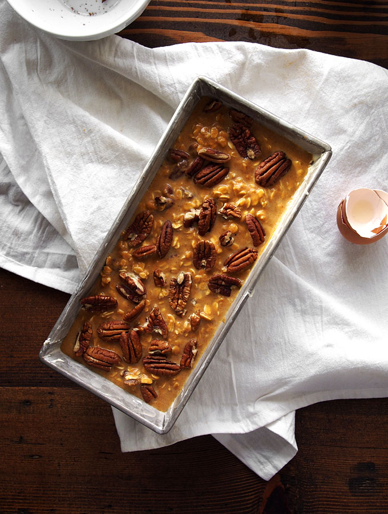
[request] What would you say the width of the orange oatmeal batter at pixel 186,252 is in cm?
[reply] 10.1 cm
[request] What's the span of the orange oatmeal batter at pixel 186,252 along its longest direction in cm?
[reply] 23.7 cm
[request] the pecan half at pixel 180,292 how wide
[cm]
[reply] 1.7 cm
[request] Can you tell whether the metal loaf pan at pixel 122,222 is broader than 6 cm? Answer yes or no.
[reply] Yes
